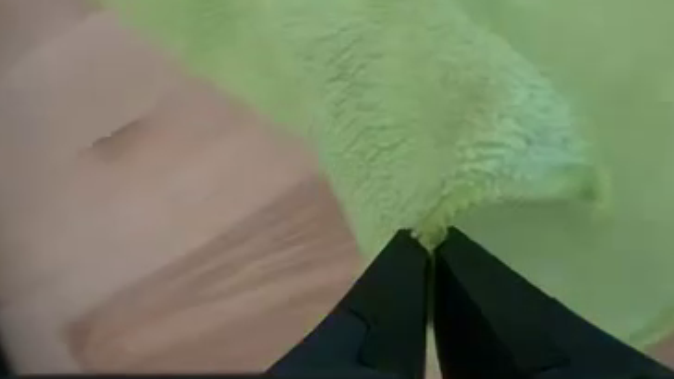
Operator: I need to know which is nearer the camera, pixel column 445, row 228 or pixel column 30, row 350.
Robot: Pixel column 445, row 228.
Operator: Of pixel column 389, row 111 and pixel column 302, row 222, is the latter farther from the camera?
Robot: Yes.
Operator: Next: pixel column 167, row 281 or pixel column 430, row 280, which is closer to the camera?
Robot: Pixel column 430, row 280.
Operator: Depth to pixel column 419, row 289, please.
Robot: 0.079 m.
